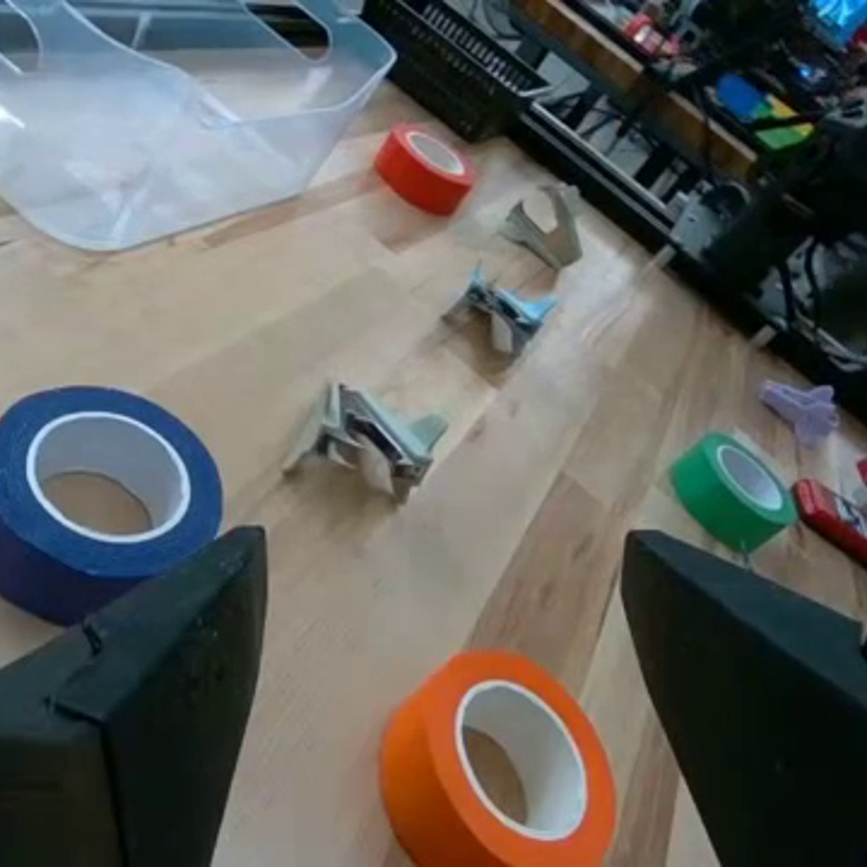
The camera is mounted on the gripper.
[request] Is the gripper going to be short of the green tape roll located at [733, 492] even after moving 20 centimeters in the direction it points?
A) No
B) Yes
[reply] B)
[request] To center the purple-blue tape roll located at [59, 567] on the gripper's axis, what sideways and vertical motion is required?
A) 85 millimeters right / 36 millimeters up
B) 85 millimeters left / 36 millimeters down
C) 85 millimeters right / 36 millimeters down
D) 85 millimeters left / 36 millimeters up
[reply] B)
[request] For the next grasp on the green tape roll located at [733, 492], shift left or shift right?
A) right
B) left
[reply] A)
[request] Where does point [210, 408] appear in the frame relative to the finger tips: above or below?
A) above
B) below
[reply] A)
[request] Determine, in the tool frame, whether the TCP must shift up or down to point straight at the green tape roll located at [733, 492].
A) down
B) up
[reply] A)
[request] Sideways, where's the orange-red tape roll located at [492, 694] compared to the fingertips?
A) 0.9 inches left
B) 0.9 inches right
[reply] B)
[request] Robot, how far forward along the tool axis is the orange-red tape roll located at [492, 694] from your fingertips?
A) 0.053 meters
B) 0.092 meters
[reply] B)
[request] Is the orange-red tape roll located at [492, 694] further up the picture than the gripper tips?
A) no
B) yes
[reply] A)
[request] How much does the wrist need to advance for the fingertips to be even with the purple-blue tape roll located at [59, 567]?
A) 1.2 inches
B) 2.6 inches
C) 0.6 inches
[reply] B)
